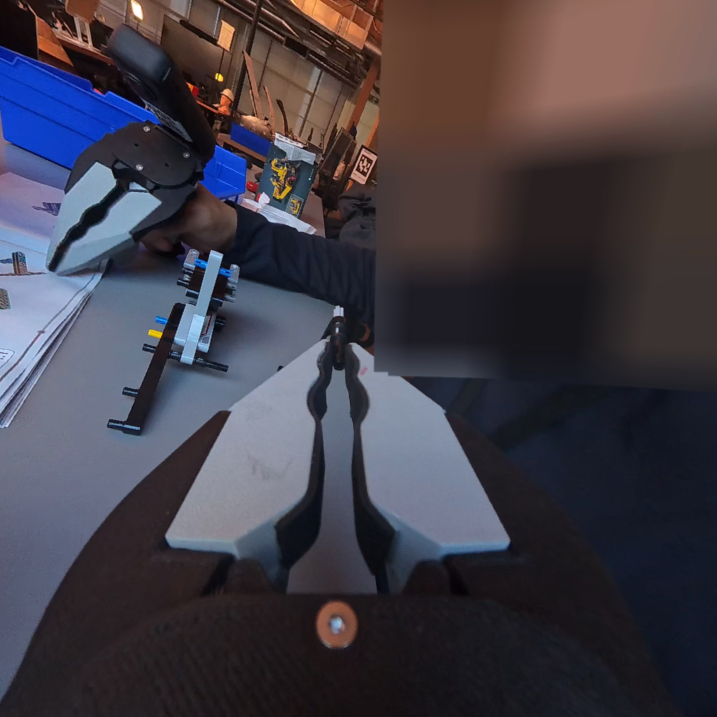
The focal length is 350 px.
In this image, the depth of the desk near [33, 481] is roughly 14.5 centimeters.
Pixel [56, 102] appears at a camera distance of 45.0 centimeters.
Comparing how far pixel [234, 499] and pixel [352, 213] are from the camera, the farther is pixel [352, 213].
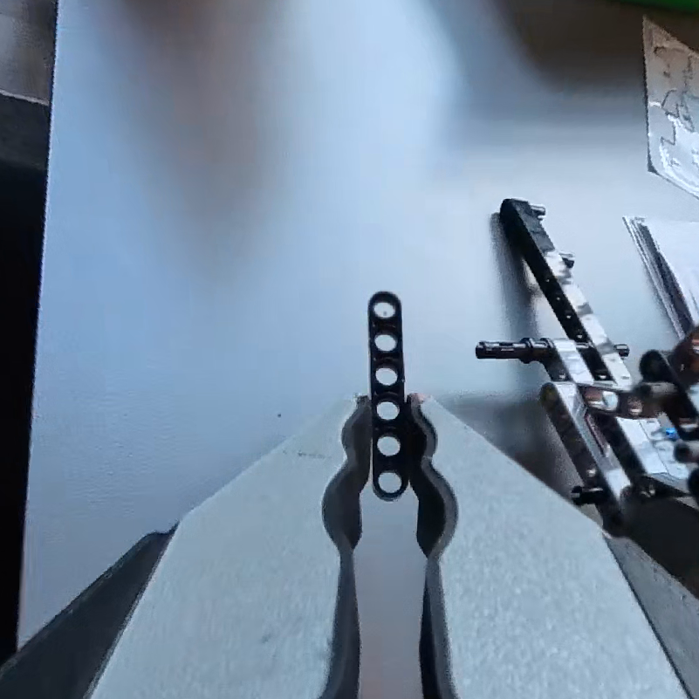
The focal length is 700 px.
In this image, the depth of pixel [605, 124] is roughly 31.6 centimeters.
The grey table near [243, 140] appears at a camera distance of 22.3 centimeters.
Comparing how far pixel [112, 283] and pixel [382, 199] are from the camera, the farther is pixel [382, 199].
